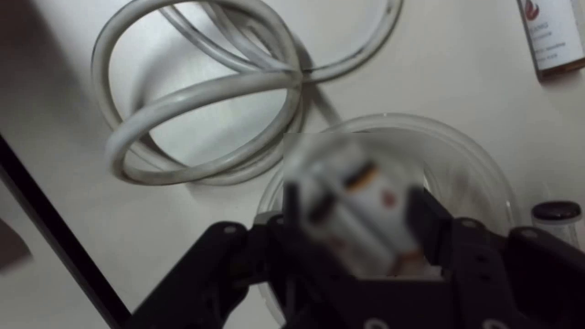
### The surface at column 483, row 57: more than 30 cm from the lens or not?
No.

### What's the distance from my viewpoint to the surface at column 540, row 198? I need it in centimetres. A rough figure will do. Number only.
22

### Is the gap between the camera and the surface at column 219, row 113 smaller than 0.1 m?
No.

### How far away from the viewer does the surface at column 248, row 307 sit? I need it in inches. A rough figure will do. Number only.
9

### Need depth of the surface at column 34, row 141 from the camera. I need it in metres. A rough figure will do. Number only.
0.22

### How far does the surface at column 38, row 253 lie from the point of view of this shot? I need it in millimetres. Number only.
232

